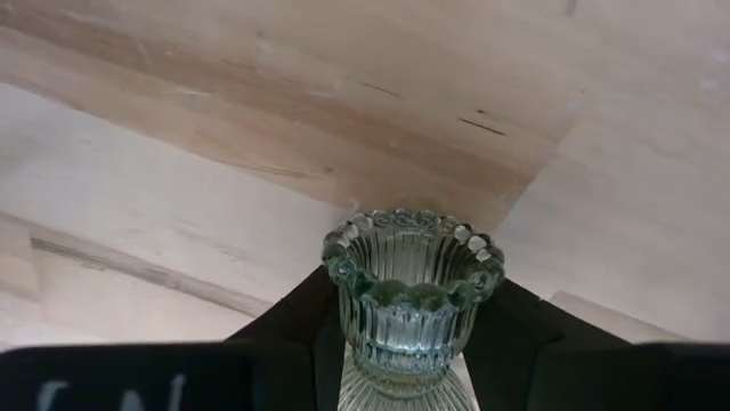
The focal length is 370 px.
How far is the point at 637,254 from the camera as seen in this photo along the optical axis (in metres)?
0.090

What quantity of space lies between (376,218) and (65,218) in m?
0.081

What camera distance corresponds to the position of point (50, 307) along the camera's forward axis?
0.380ft

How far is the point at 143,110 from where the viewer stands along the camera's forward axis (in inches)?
3.08

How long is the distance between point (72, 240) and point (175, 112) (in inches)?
2.07

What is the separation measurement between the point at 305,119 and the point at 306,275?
0.143ft

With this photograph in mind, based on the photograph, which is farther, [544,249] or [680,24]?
[544,249]

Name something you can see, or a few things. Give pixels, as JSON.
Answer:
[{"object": "ribbed greenish glass cup", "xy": [407, 290]}]

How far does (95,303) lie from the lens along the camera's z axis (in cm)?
11.3

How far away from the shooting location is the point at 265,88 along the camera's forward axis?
2.92 inches

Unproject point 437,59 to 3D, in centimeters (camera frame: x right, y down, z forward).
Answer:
(1.3, -2.7, 6.8)

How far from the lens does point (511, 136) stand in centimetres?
7.5

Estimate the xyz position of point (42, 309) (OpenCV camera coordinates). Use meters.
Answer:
(-0.104, 0.032, 0.117)

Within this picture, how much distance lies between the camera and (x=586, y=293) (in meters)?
0.099

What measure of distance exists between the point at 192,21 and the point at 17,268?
95mm

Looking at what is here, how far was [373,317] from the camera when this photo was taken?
0.069m
